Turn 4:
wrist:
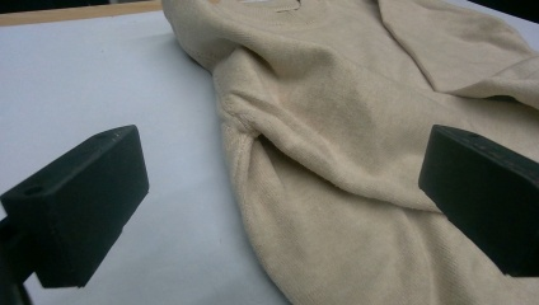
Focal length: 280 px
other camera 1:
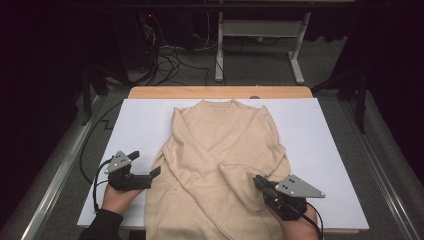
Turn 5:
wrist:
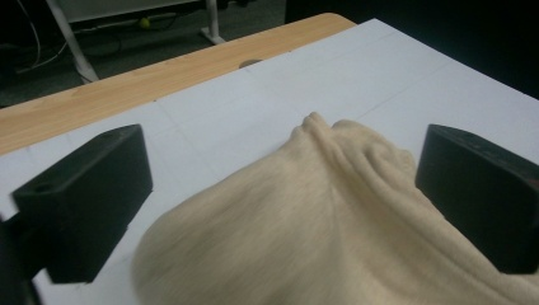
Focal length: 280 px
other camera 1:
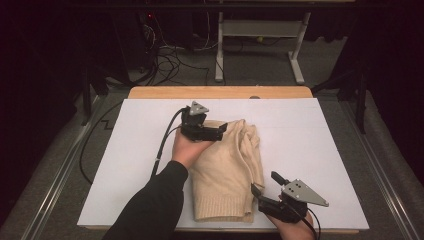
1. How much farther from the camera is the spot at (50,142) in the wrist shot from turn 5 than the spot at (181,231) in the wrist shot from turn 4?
4.6 in
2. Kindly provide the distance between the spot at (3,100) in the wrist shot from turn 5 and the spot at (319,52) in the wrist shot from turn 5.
59.9 in
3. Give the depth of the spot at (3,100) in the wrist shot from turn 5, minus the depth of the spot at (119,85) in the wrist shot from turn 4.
39.8 in
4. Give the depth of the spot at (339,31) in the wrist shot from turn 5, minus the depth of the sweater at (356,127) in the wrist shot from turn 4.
12.5 in
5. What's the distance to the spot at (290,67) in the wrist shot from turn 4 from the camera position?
7.5 in
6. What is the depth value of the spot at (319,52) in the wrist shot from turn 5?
15.7 in
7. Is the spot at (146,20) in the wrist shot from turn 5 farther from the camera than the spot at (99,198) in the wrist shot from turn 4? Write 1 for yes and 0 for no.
1
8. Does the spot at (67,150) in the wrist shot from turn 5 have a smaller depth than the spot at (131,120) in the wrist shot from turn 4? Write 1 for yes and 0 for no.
0
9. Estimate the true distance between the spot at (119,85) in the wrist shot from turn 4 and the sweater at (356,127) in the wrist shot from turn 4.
7.3 in
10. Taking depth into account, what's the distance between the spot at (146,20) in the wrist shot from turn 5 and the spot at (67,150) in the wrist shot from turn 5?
70.9 in
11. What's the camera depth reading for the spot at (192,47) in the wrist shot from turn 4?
9.3 in
